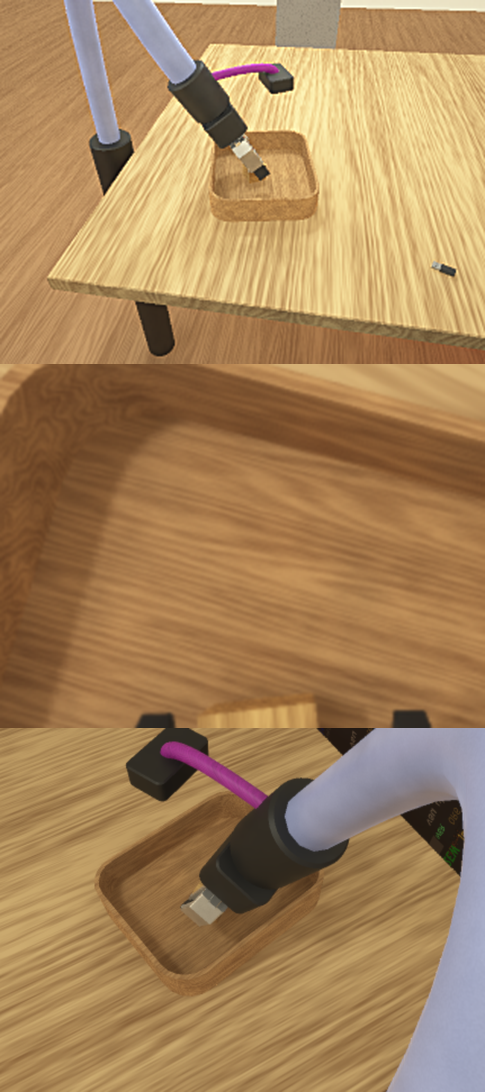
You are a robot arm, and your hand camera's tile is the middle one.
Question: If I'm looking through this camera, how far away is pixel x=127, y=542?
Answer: approximately 0.20 m

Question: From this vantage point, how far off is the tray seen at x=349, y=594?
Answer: approximately 0.19 m

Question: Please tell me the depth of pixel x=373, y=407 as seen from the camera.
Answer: approximately 0.15 m

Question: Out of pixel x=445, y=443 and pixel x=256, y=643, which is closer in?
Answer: pixel x=445, y=443

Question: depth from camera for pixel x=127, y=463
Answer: approximately 0.20 m

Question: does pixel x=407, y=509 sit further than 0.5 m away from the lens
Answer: no

